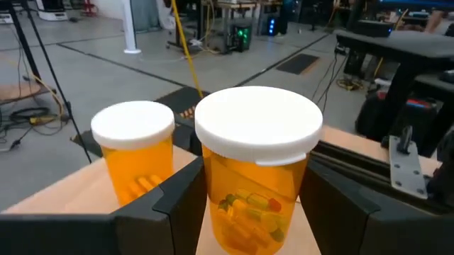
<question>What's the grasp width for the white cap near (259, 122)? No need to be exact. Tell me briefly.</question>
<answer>Probably around 4 centimetres.</answer>
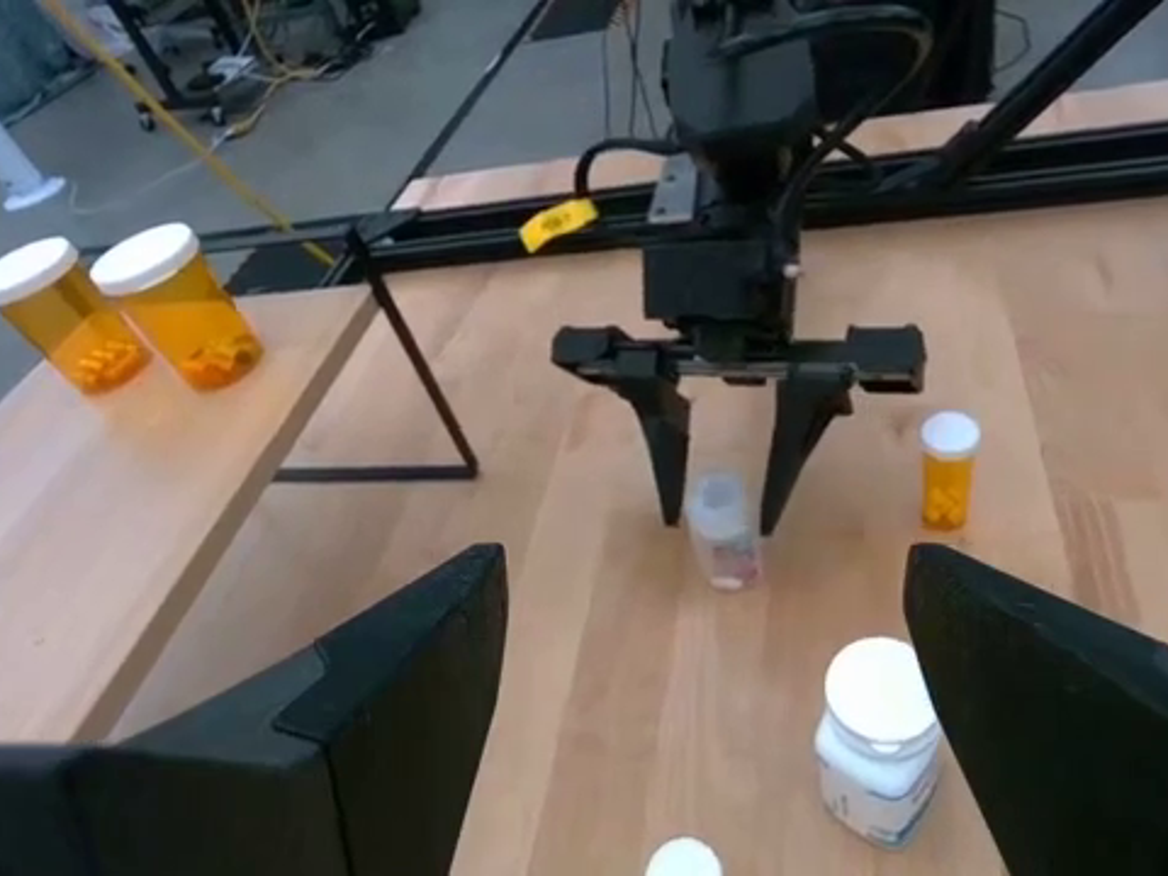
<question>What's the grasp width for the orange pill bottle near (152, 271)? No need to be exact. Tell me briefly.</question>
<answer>Probably around 4 centimetres.</answer>
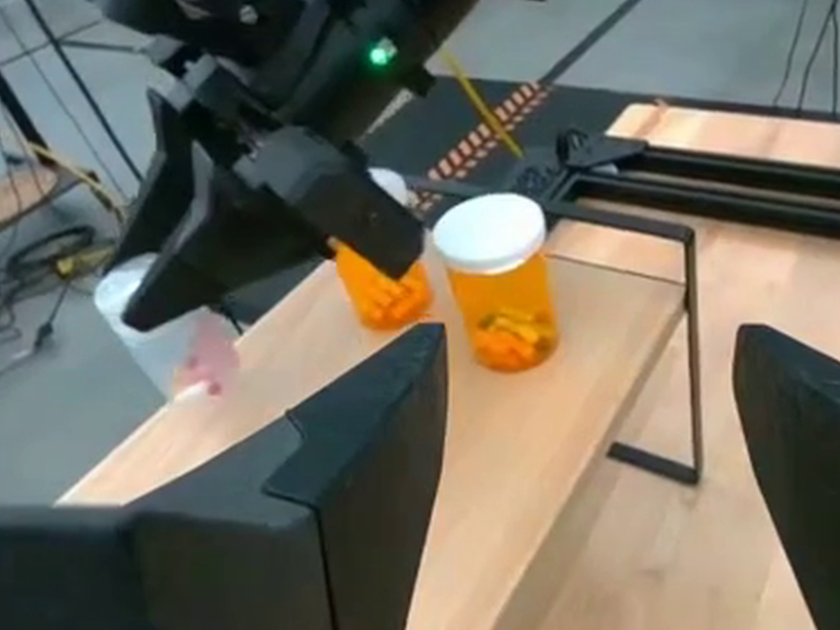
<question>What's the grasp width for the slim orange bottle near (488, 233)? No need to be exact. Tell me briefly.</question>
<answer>Probably around 4 centimetres.</answer>
